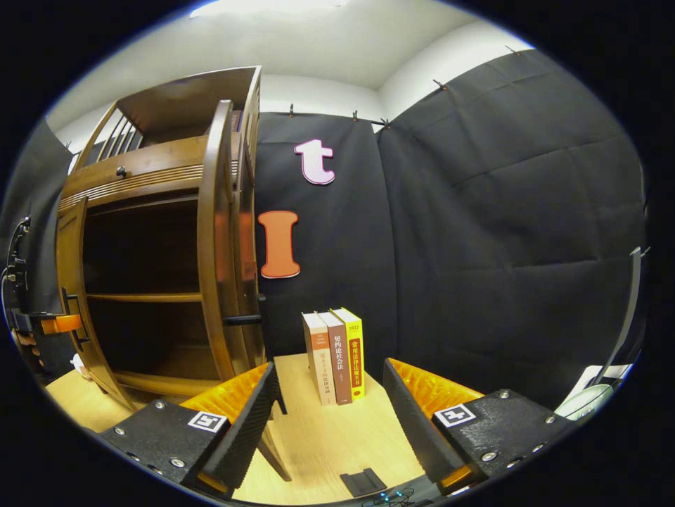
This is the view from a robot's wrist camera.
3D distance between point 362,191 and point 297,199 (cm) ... 36.1
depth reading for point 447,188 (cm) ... 88.9
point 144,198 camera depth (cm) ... 34.6
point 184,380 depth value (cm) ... 42.9
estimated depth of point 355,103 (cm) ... 198.9
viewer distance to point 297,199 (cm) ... 106.5
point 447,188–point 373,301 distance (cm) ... 72.9
